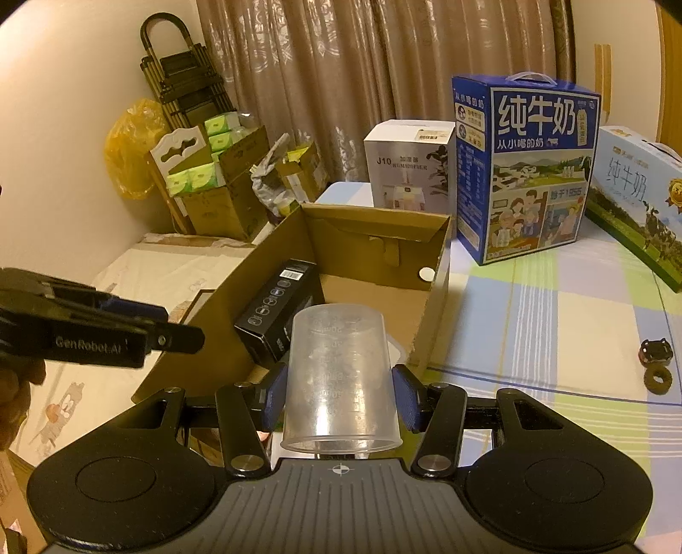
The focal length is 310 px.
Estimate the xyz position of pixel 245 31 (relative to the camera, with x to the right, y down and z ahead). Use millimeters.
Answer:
(-524, -1453, 1248)

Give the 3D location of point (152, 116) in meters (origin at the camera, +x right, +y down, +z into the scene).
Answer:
(-0.899, -0.853, 1.153)

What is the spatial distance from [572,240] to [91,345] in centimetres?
65.5

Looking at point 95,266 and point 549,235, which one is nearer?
point 549,235

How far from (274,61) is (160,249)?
115.7 centimetres

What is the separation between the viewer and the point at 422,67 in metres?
1.145

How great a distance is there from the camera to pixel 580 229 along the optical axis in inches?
19.41

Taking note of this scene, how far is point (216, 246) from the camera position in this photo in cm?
121.1

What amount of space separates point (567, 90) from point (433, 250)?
0.314 meters

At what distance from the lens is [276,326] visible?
1.177ft

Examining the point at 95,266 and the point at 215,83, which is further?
the point at 215,83

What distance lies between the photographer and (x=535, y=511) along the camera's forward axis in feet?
0.125

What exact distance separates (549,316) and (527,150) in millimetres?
232

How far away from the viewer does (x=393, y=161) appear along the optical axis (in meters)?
0.466

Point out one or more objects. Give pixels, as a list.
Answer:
- clear plastic measuring cup (341,379)

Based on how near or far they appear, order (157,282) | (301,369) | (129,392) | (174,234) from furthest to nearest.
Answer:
1. (174,234)
2. (157,282)
3. (129,392)
4. (301,369)

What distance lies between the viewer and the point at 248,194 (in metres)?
1.223

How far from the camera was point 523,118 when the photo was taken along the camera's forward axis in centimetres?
31.4
